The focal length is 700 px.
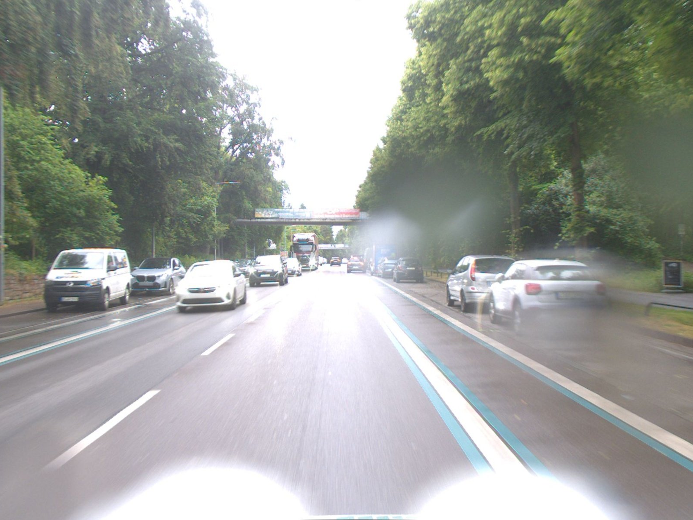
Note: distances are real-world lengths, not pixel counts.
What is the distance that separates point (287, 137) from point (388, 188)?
74.2ft

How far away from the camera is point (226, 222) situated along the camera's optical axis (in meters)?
69.8

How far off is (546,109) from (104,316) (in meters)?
14.0

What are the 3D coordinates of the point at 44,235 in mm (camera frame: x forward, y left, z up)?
(31614, 13558, 1073)

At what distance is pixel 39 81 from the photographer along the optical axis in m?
17.4

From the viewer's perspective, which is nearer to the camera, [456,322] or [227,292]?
[456,322]

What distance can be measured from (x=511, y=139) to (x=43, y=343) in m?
15.9

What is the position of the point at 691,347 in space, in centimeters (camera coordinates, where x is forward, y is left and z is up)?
(1157, -575, -139)

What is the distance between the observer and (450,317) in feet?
59.8

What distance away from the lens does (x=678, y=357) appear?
1108cm

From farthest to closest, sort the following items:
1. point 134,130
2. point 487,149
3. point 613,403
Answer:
1. point 134,130
2. point 487,149
3. point 613,403

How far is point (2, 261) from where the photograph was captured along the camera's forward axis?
2491 centimetres

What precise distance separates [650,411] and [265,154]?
64586mm

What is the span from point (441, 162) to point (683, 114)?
12554mm

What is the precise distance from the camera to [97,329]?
16.8 metres

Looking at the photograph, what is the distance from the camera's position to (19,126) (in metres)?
29.5

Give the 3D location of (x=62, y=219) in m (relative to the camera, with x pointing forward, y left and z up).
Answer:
(32.65, 13.19, 1.78)

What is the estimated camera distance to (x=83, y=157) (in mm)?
35396

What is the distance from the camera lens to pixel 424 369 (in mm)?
9749

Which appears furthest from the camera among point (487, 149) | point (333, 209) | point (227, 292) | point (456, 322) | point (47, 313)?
point (333, 209)

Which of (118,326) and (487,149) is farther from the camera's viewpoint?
(487,149)

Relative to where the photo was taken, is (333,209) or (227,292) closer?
(227,292)

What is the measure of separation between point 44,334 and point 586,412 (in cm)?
1269
